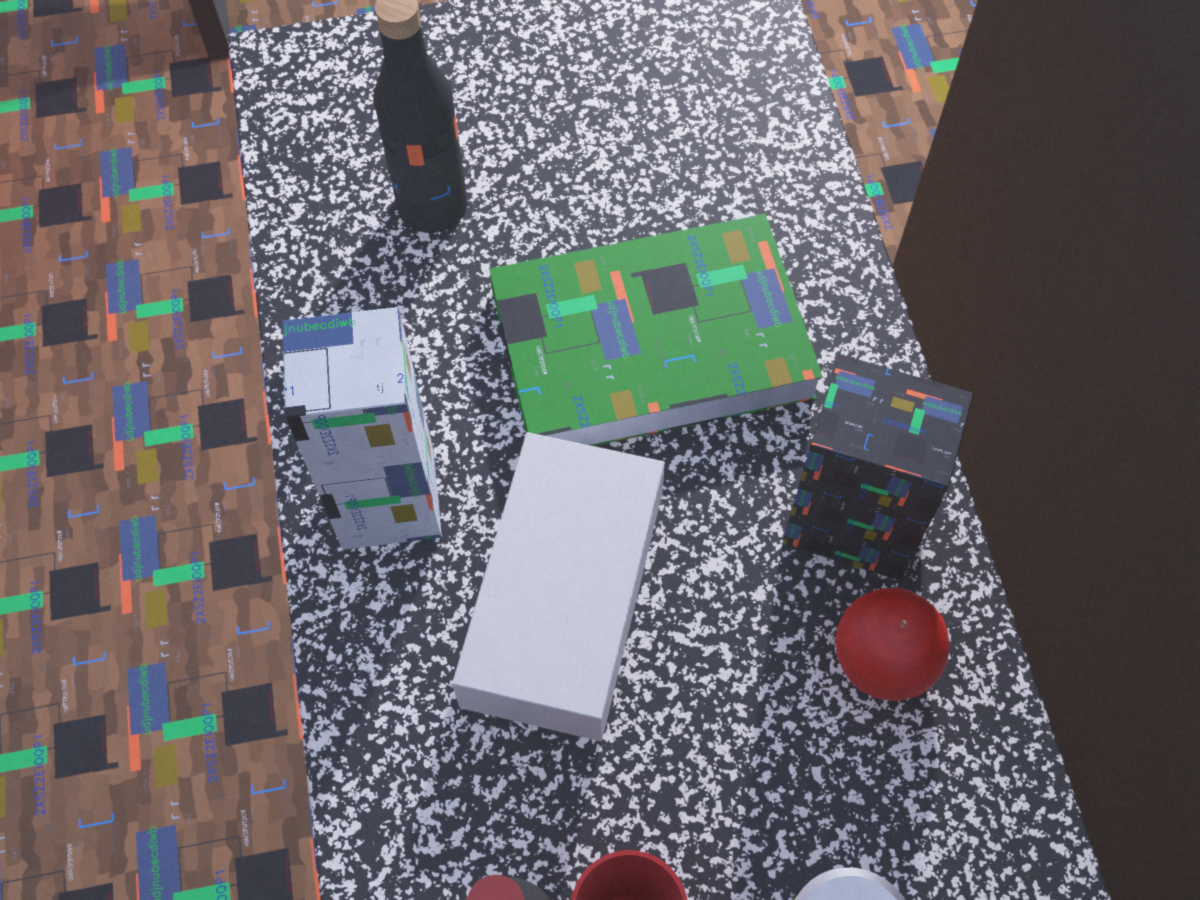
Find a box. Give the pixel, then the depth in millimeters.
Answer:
[877, 466], 914 millimeters

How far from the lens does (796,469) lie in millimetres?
1096

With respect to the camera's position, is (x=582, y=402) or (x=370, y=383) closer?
(x=370, y=383)

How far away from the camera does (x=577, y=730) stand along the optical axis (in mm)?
990

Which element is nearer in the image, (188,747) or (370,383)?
(370,383)

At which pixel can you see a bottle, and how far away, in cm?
[417, 124], 107.0 cm

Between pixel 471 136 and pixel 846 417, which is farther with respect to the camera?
pixel 471 136

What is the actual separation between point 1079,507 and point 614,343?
0.595 m

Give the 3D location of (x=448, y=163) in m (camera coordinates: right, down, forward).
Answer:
(-0.119, -0.226, 1.127)

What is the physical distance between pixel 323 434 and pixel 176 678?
1.146 meters

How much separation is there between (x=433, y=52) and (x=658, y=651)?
59.1cm

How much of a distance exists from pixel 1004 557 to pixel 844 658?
2.494ft

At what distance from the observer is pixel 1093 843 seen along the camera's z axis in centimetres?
156.1

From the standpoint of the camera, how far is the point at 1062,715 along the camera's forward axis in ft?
5.200

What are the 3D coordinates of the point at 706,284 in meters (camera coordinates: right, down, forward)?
(0.084, -0.131, 1.128)

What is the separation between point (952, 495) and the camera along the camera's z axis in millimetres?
1085

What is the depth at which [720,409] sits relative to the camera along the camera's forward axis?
1103 mm

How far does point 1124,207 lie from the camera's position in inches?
48.57

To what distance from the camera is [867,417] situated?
0.928 m
